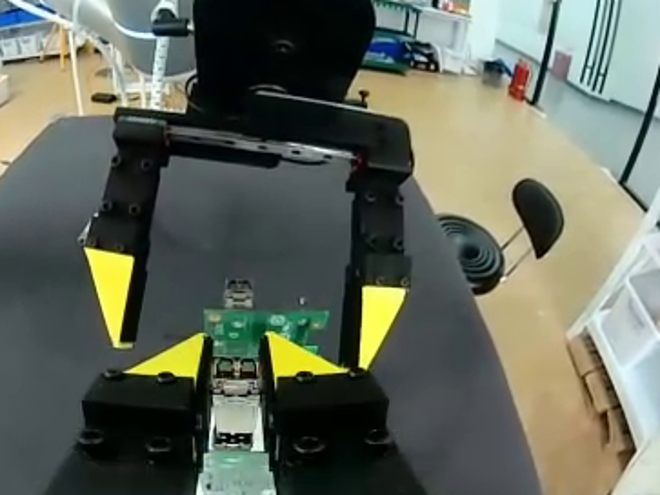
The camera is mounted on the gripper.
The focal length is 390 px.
dist the spot at (488, 195) to the silver optical module @ (231, 415): 2186mm
range to the silver optical module @ (231, 415): 118mm
deeper object, the spot at (353, 233) vs the spot at (4, 30): the spot at (4, 30)
direct distance the spot at (277, 281)–the spot at (95, 0): 357mm
the spot at (488, 195) camera depth: 2062mm
distant one of the spot at (510, 150), the spot at (95, 0): the spot at (510, 150)
the spot at (355, 188) observed depth: 173mm
line length the spot at (353, 233) to the spot at (4, 30): 5155mm
